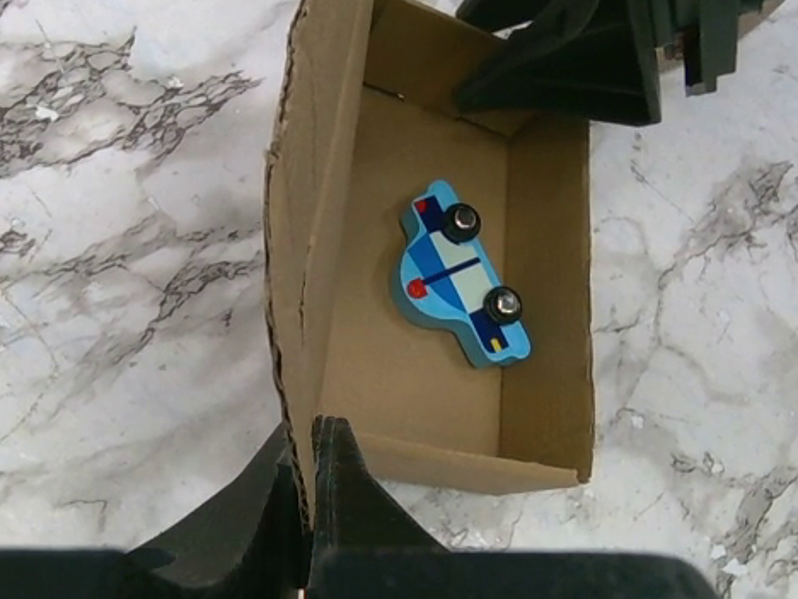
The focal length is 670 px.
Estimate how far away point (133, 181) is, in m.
0.273
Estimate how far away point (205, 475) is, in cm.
25.0
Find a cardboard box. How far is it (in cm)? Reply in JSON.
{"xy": [377, 101], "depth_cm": 30.3}
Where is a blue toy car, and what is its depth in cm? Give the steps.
Pixel: (449, 289)
Edge pixels: (411, 205), (489, 366)
Apparent size = √((489 − 411)² + (366 − 205)²) = 179 px
Actual size ≈ 7.4 cm
Distance = focal length × actual size / apparent size = 670 × 7.4 / 179 = 27.7 cm
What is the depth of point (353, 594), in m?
0.032
